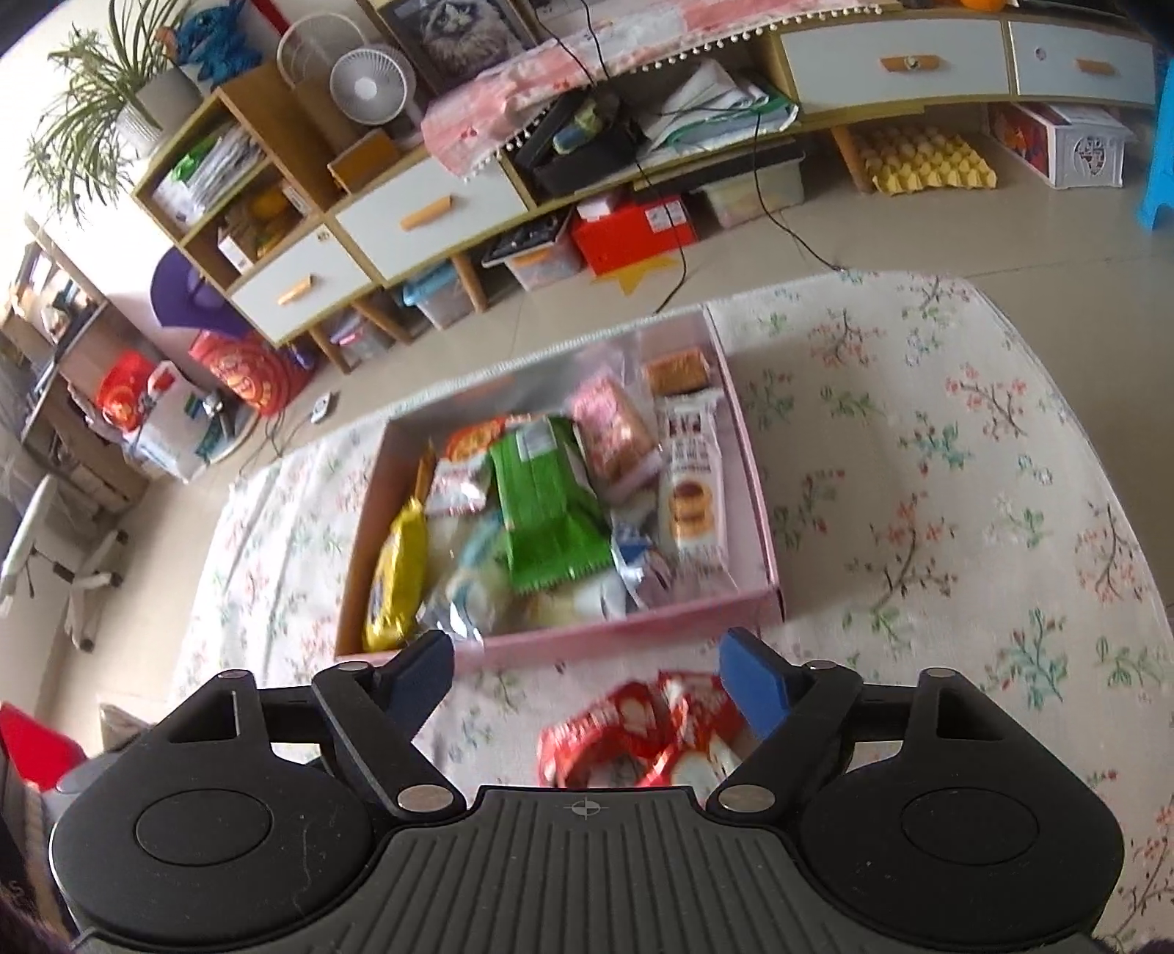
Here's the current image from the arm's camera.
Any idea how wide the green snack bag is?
4.6 cm

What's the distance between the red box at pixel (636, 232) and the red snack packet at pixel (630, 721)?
96.8 cm

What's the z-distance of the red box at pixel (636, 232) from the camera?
96.4 cm

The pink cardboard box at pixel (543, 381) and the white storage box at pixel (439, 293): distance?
91.5 cm

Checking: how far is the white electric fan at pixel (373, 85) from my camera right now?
77.5 cm

